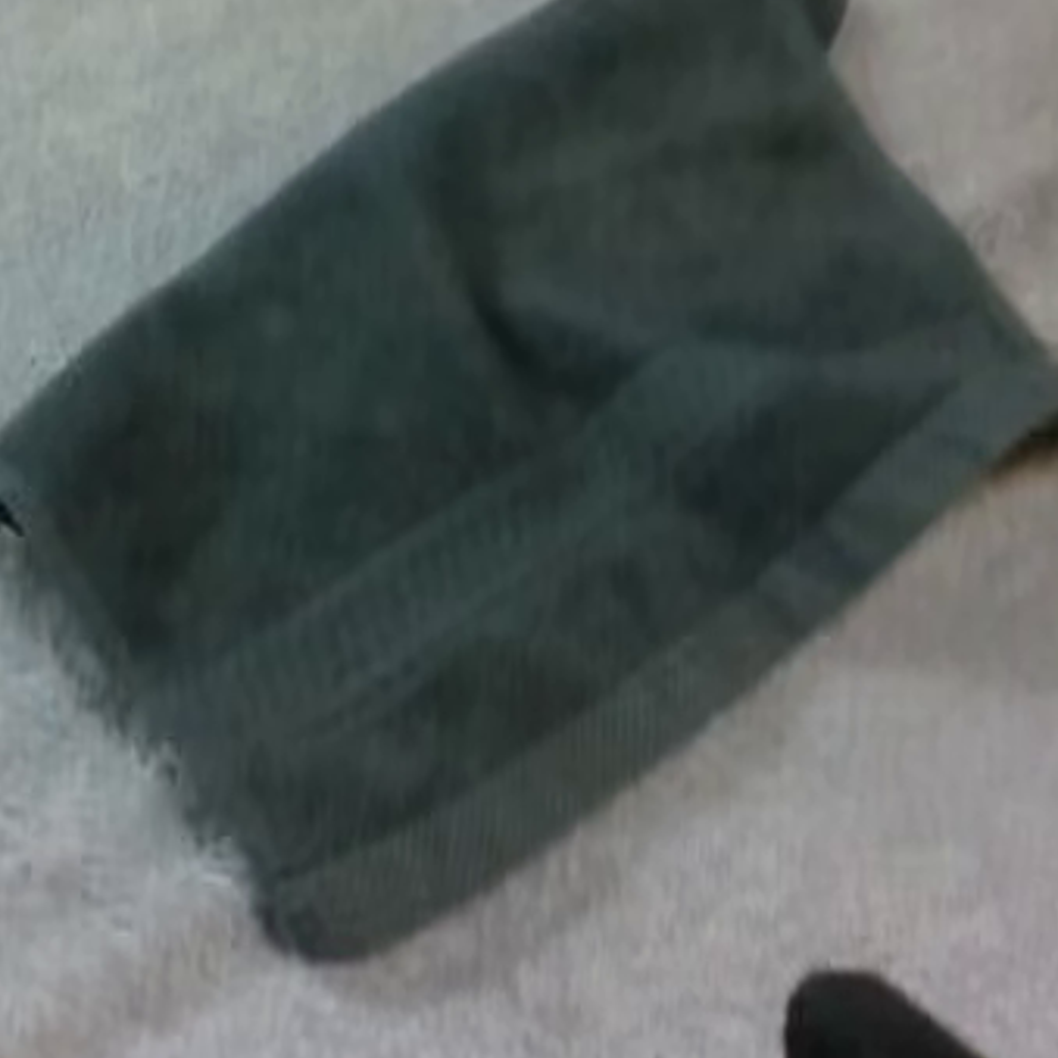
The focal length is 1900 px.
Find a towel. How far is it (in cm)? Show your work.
Location: (547, 410)
Edges: (370, 116), (749, 681)
Size in pixels = sqrt((749 - 370)**2 + (681 - 116)**2) = 680 px
Physical size ~ 16.0 cm
Depth = focal length * physical size / size in pixels = 1900 * 16.0 / 680 = 44.7 cm
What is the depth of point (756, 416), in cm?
42.6
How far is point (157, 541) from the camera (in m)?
0.40
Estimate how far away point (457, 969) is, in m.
0.36
